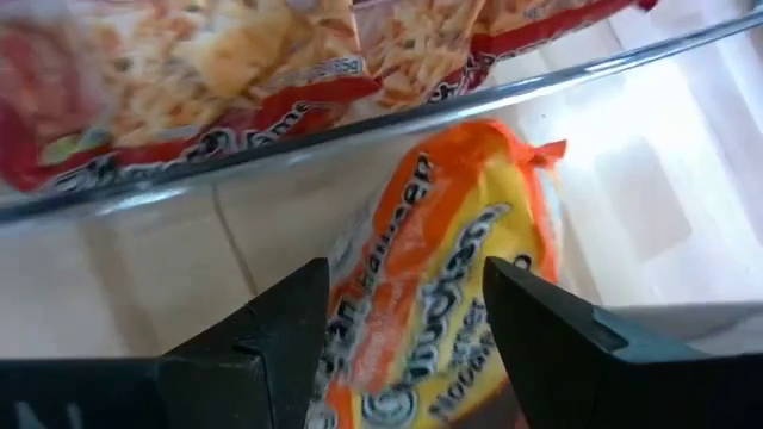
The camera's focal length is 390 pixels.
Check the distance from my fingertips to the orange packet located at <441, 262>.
0.8cm
